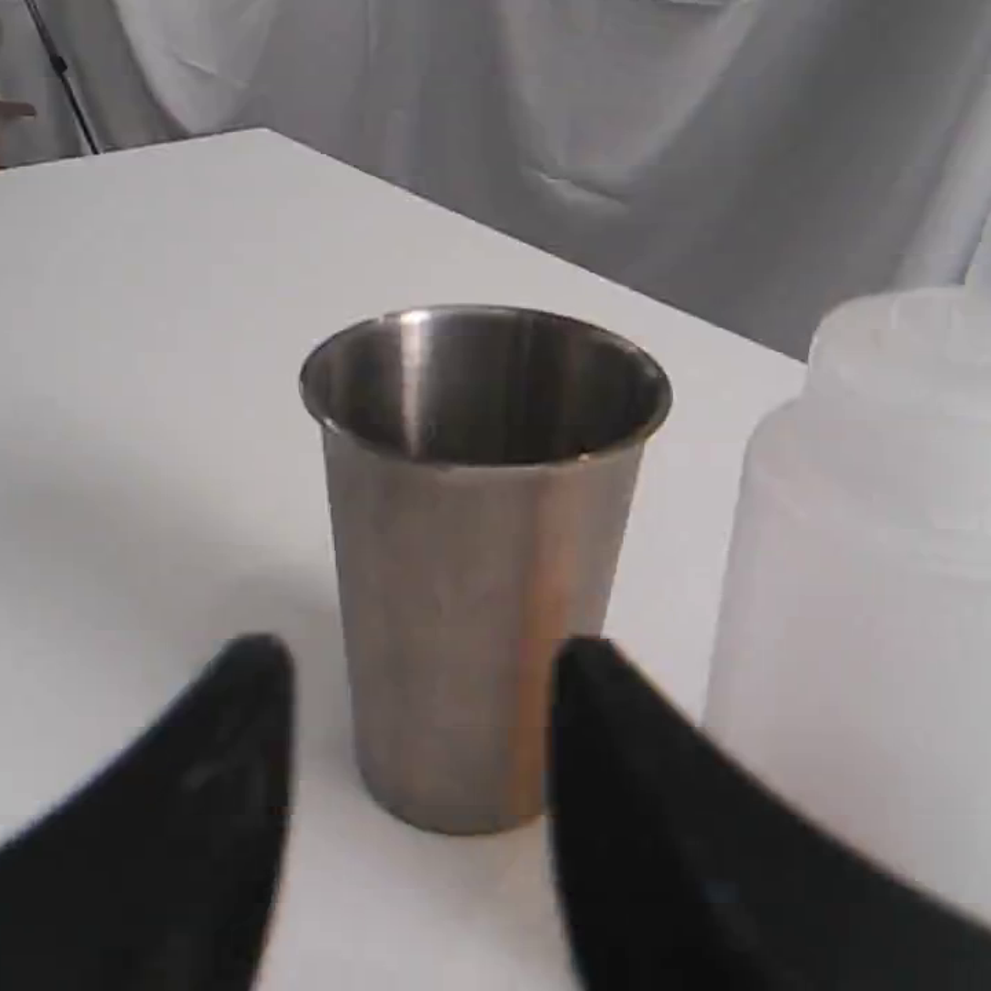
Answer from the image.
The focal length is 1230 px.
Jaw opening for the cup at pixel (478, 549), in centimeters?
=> 7.2 cm.
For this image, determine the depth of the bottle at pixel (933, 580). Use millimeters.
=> 199 mm.
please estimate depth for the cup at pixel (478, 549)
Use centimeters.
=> 27.2 cm.
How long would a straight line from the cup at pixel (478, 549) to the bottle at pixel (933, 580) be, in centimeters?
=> 10.1 cm.
